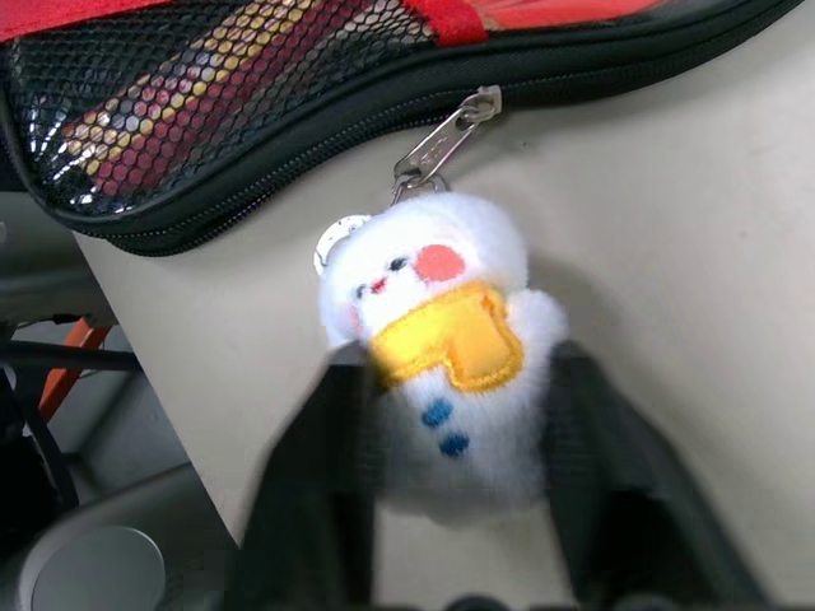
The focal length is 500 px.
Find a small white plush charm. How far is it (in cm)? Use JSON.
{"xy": [439, 345], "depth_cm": 8.1}
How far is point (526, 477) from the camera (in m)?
0.079
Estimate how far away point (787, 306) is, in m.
0.120
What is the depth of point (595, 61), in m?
0.118
